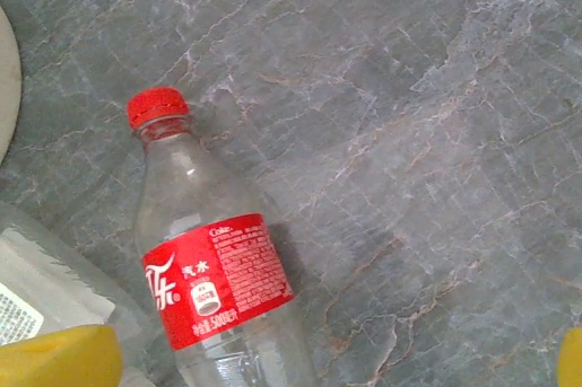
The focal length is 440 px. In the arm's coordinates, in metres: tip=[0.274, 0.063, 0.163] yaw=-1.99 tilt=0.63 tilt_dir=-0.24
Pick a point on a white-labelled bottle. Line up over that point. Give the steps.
White-labelled bottle: pixel (17, 292)
Going straight down, the gripper lands at: (374, 291)
Gap right in the image ≈ -0.164 m
Gap up in the image ≈ 0.001 m
Image right, in the arm's axes = (cos(yaw), sin(yaw)) = (cos(-1.99), sin(-1.99)) = (-0.407, -0.913)
Image up, in the arm's axes = (-sin(yaw), cos(yaw)) = (0.913, -0.407)
Move = gap right × image right + gap up × image up = -0.164 × (-0.407, -0.913) + 0.001 × (0.913, -0.407) = (0.068, 0.149) m
Target = tip + move = (0.274, 0.063) + (0.068, 0.149) = (0.342, 0.212) m
Length of the move = √(0.068² + 0.149²) = 0.164 m
Lined up before moving (within 0.02 m)? 0.164 ≥ 0.02, so no
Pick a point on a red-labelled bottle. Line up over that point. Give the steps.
Red-labelled bottle: pixel (215, 287)
Going straight down, the gripper lands at: (374, 291)
Gap right in the image ≈ -0.065 m
Gap up in the image ≈ 0.005 m
Image right, in the arm's axes = (cos(yaw), sin(yaw)) = (cos(-1.99), sin(-1.99)) = (-0.407, -0.913)
Image up, in the arm's axes = (-sin(yaw), cos(yaw)) = (0.913, -0.407)
Move = gap right × image right + gap up × image up = -0.065 × (-0.407, -0.913) + 0.005 × (0.913, -0.407) = (0.031, 0.057) m
Target = tip + move = (0.274, 0.063) + (0.031, 0.057) = (0.305, 0.120) m
Length of the move = √(0.031² + 0.057²) = 0.065 m
Lined up before moving (within 0.02 m)? 0.065 ≥ 0.02, so no
